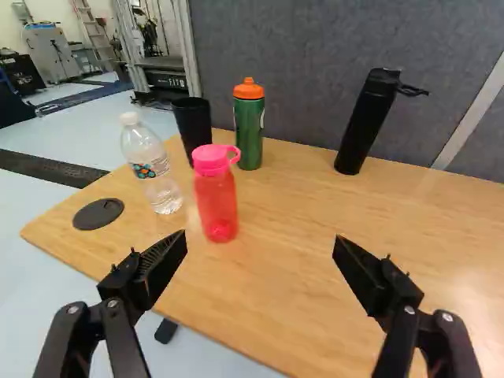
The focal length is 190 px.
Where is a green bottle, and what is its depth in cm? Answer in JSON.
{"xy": [249, 137], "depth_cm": 47.1}
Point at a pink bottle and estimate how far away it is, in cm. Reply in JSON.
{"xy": [215, 196], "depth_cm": 28.5}
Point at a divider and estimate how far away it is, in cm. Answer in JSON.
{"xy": [300, 72], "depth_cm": 56.9}
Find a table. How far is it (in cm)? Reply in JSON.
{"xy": [291, 314], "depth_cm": 27.1}
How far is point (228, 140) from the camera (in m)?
0.685
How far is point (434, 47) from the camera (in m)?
0.440
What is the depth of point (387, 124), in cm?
57.6
